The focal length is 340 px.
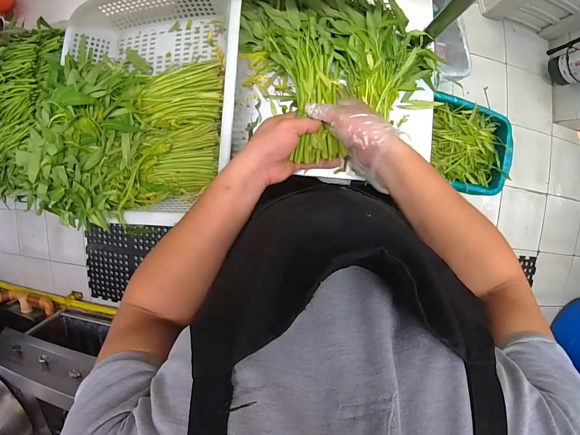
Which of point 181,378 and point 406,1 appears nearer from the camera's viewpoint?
point 181,378

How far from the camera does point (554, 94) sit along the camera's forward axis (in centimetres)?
129.0

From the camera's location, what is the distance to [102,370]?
0.25 m

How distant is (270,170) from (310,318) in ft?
0.83

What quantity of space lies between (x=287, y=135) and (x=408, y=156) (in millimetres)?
164

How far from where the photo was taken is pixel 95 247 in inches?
61.85

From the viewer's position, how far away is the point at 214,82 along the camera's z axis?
1.820 feet

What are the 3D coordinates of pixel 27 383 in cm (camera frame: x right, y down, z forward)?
(-101.7, 61.7, 88.7)

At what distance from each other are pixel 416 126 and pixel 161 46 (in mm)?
522

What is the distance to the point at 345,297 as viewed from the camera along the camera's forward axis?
0.27m

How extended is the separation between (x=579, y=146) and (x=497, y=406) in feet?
6.39

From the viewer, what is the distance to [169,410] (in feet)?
0.61

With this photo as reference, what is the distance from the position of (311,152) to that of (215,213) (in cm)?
17.1

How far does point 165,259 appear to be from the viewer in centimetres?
39.4

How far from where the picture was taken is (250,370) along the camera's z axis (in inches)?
8.24

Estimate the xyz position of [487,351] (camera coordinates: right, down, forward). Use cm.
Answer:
(15.0, 9.7, 20.8)

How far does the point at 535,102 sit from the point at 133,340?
1912 mm

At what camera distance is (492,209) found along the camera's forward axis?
1.41 m

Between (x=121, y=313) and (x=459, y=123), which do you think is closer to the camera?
(x=121, y=313)

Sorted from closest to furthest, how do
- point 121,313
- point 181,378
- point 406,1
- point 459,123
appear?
1. point 181,378
2. point 121,313
3. point 406,1
4. point 459,123

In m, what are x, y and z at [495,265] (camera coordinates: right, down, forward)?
(0.245, 0.052, 0.344)

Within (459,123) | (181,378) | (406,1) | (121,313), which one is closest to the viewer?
(181,378)
